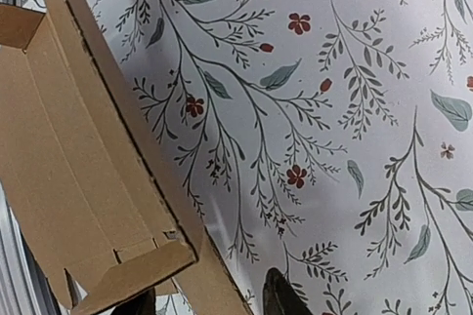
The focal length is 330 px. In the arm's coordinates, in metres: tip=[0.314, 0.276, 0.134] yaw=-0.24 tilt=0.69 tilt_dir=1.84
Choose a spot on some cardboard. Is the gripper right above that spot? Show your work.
Cardboard: pixel (104, 213)
Spot straight below the gripper: (280, 220)
Gap right in the picture ≈ -0.116 m
Gap up in the picture ≈ 0.006 m
Picture right, in the arm's axes = (cos(yaw), sin(yaw)) = (cos(-0.24), sin(-0.24)) = (0.971, -0.238)
Picture up, in the arm's axes = (-sin(yaw), cos(yaw)) = (0.238, 0.971)
Move = gap right × picture right + gap up × picture up = -0.116 × (0.971, -0.238) + 0.006 × (0.238, 0.971) = (-0.111, 0.033) m
Goal = tip + move = (0.314, 0.276) + (-0.111, 0.033) = (0.203, 0.309) m
Distance to move = √((-0.111)² + 0.033²) = 0.116 m
Lined up (within 0.02 m)? 0.116 ≥ 0.02, so no
